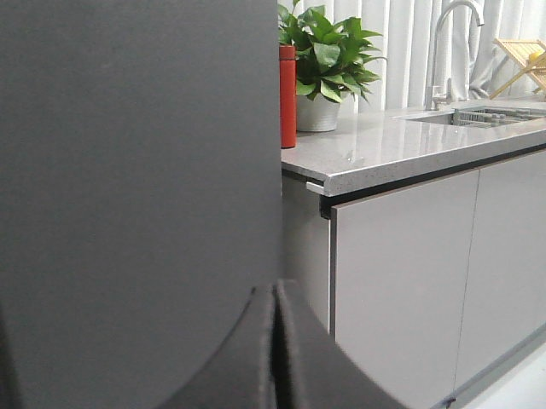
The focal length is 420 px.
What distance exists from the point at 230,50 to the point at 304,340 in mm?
599

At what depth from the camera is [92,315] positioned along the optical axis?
579mm

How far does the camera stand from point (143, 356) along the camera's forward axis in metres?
0.639

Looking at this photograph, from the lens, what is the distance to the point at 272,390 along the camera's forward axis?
7.3 centimetres

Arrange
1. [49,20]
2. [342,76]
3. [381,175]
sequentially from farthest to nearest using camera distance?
[342,76] → [381,175] → [49,20]

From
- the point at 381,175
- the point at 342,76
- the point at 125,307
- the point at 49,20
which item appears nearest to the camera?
the point at 49,20

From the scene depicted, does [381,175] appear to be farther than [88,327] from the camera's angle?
Yes

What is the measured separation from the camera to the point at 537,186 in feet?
4.434

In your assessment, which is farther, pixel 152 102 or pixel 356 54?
pixel 356 54

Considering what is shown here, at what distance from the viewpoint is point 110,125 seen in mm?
540

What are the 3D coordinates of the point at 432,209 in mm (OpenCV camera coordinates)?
(402, 36, 1044)

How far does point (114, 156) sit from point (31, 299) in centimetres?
20.4

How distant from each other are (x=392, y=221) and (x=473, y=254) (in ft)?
1.376

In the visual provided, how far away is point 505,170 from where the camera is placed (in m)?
1.194

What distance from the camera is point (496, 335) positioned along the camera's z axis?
1429 mm

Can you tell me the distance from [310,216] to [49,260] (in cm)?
54.3

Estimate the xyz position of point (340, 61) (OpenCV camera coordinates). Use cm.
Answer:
(21.3, -40.1, 127.2)

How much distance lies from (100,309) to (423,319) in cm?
86.2

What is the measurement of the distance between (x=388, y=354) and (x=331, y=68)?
0.809 m

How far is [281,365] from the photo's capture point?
3.45 inches

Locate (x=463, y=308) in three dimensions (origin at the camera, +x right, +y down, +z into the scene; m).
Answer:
(0.572, 0.338, 1.254)

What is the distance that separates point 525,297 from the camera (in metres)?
1.514

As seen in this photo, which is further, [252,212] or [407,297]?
[407,297]
